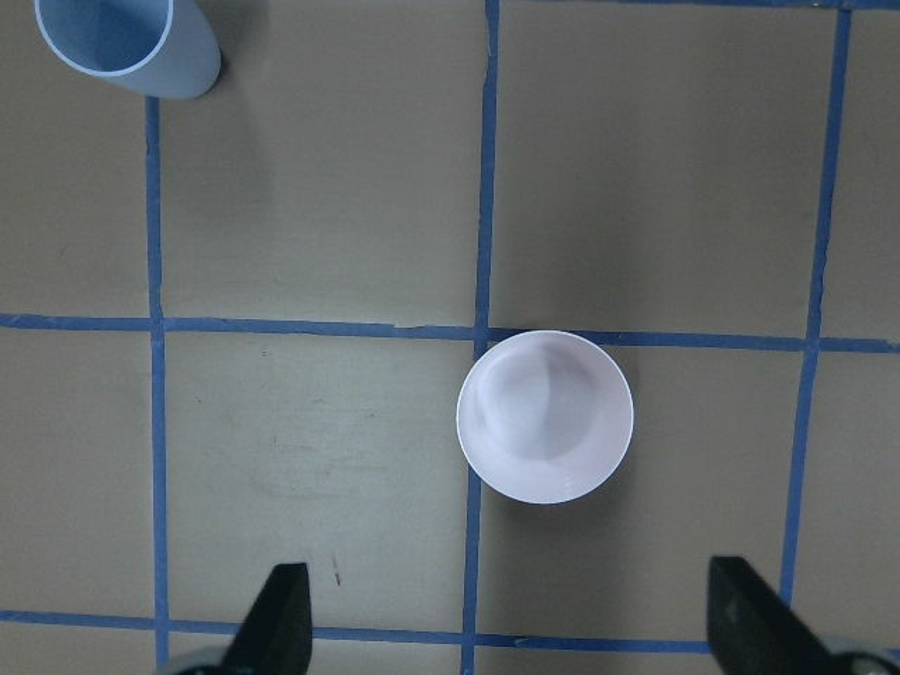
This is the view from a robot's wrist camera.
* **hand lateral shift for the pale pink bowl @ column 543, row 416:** 2 in to the right
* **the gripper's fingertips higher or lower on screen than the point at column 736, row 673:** higher
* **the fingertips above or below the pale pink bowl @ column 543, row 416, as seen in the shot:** below
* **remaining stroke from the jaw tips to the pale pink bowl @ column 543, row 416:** 13 in
